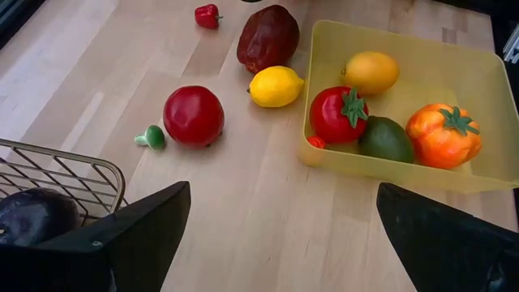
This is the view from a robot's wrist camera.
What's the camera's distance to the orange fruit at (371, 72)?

approximately 332 millimeters

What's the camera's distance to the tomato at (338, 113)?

approximately 289 millimeters

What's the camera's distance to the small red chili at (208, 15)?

approximately 384 millimeters

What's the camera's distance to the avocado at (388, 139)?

approximately 299 millimeters

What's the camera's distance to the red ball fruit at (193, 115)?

approximately 282 millimeters

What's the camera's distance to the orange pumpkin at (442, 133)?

approximately 297 millimeters

